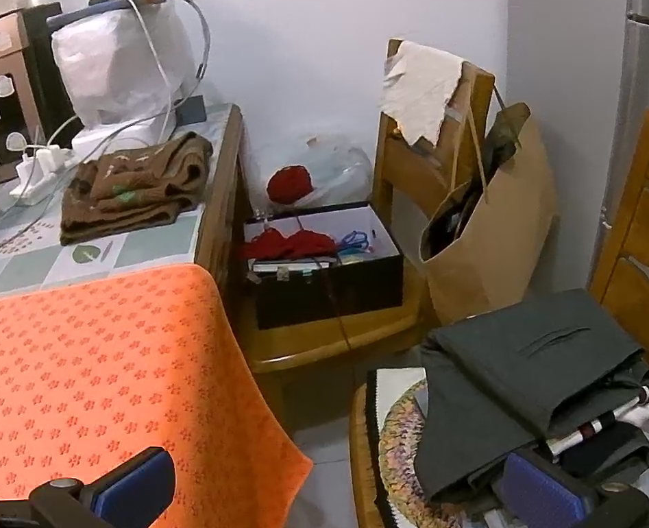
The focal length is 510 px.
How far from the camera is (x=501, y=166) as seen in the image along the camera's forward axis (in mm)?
762

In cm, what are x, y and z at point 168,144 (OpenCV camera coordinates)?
(-23.4, -18.5, 73.1)

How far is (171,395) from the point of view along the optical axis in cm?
37.7

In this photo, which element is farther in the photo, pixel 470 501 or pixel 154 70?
pixel 154 70

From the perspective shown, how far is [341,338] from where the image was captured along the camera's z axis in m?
0.933

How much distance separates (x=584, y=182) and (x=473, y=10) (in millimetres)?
514

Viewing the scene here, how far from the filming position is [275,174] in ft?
3.659

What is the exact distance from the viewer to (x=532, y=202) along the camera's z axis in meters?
0.847

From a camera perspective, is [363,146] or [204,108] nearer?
[204,108]

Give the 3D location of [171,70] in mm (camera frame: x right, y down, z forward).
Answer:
(-295, -380, 908)

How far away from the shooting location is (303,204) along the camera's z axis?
1.111 m

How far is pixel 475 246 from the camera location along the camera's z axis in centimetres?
73.0

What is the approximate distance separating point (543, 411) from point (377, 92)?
942 mm

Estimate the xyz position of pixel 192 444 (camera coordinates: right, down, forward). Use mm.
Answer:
(-99, 130, 349)

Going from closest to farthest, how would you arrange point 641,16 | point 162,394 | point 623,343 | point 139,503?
1. point 139,503
2. point 162,394
3. point 623,343
4. point 641,16

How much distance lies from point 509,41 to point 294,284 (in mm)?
801

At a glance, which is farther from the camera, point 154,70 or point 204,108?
point 204,108

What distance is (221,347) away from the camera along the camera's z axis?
19.13 inches

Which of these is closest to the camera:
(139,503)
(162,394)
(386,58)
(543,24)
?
(139,503)

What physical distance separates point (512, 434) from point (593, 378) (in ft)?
0.325

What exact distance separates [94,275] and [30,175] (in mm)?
364

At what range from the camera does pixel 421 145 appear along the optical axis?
1023 millimetres

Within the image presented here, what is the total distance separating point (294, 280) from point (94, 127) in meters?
0.465
